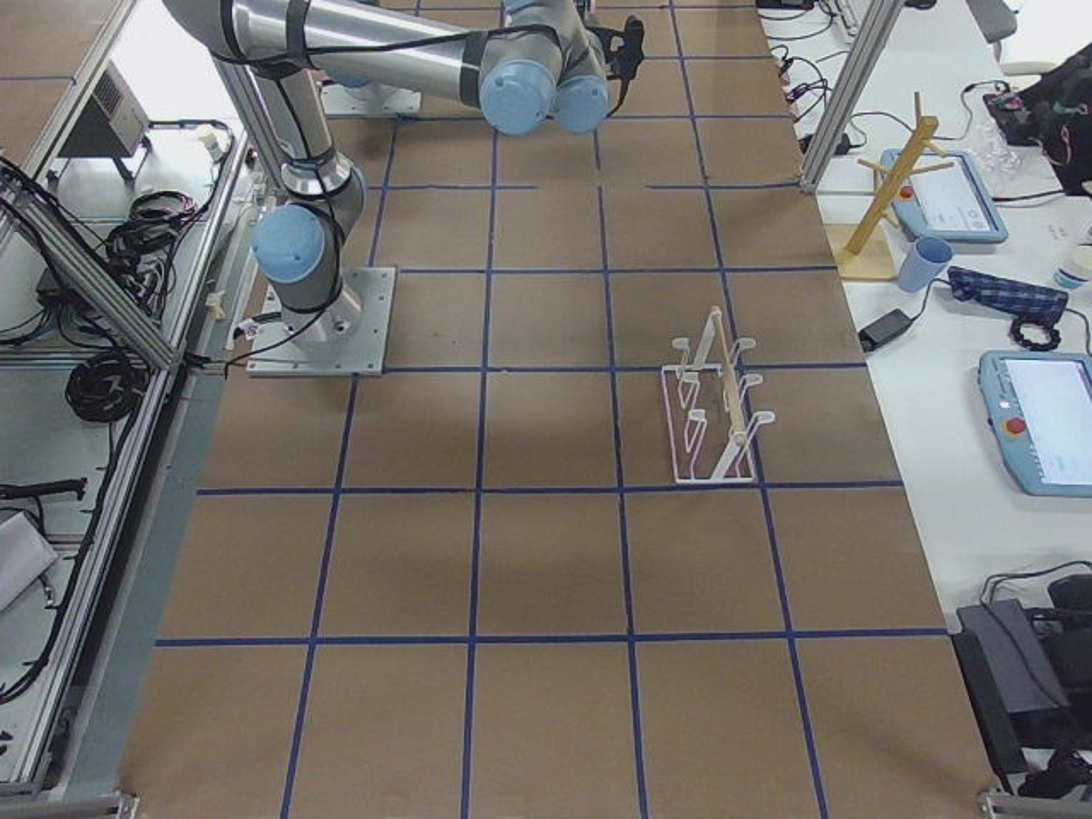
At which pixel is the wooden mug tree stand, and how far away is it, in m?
(864, 249), 1.398 m
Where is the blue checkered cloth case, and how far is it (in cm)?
(1000, 292), 130.6 cm
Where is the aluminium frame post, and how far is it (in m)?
(874, 33), 1.101 m
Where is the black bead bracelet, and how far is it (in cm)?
(1016, 333), 130.6 cm
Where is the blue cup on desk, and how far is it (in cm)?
(929, 255), 130.7 cm
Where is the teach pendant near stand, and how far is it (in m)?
(954, 203), 1.463 m
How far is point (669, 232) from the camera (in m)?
1.350
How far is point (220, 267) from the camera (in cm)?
231.8
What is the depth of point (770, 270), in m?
1.295
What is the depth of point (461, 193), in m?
1.402
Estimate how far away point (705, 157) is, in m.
1.462
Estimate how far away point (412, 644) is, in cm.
94.0
